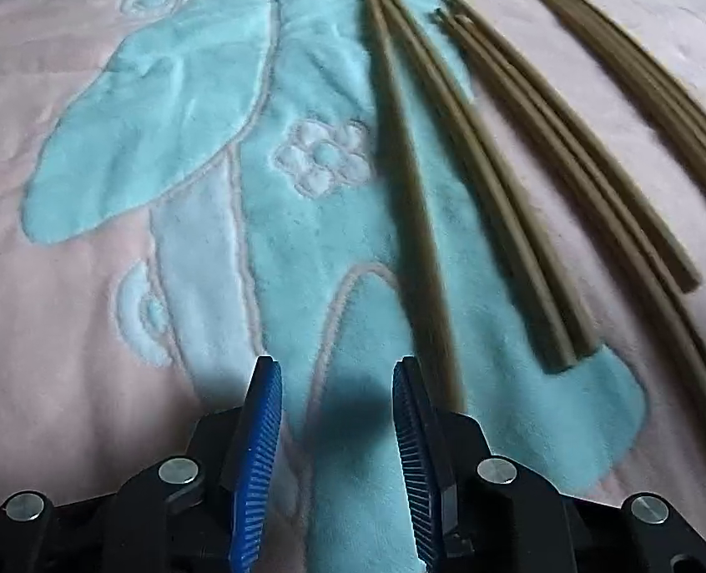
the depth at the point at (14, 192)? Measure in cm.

17.2

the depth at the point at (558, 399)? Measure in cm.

13.5

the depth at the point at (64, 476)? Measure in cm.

11.9

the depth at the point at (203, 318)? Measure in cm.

14.8

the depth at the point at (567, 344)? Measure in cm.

14.0

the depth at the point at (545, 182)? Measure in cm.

17.7

